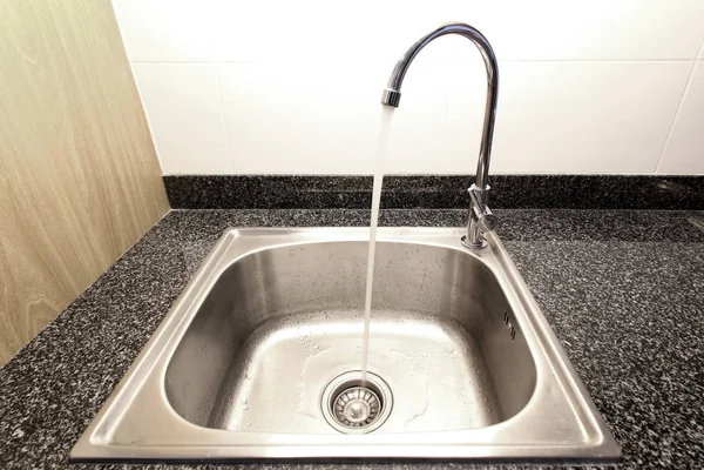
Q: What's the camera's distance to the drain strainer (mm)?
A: 695 millimeters
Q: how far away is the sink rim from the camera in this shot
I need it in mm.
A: 446 millimeters
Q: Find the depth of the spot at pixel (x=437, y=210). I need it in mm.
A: 869 millimeters
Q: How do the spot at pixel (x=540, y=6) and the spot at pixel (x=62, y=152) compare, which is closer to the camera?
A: the spot at pixel (x=62, y=152)
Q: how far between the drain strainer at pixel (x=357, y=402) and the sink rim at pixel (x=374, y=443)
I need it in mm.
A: 254 millimeters
